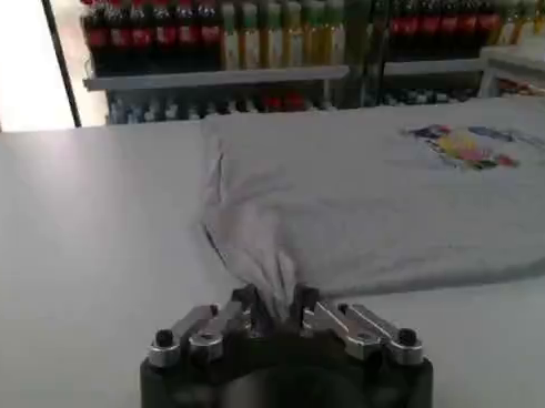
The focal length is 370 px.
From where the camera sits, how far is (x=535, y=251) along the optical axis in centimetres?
27.2

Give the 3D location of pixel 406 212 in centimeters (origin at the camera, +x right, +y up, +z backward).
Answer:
(11.6, -0.7, -32.5)

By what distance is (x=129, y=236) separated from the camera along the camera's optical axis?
288mm

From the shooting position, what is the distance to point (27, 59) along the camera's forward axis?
63.84 inches

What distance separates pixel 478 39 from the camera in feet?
4.427

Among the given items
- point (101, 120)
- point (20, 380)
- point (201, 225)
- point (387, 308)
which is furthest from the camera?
point (101, 120)

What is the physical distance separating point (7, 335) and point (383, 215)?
283 mm

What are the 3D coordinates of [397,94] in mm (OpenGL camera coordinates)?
(495, 433, -1484)

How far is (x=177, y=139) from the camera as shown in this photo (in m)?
0.464

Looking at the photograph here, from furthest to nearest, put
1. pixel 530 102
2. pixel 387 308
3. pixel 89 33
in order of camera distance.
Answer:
pixel 89 33
pixel 530 102
pixel 387 308

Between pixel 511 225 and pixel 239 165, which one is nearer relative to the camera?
pixel 511 225

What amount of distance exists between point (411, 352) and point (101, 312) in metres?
0.179

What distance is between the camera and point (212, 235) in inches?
11.11

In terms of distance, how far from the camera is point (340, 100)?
141.1 centimetres

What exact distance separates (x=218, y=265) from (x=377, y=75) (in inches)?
43.47

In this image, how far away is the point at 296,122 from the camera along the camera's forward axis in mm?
512

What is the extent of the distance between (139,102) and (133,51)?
0.290 metres

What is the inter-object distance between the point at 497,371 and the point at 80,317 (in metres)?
0.234

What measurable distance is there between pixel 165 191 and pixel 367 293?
212 mm

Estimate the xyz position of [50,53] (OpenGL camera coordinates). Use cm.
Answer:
(-103.1, 69.8, -162.8)

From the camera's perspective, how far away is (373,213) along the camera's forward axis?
322mm

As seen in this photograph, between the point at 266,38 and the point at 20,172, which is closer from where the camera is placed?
the point at 20,172

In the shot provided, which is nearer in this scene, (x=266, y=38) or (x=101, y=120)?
(x=266, y=38)
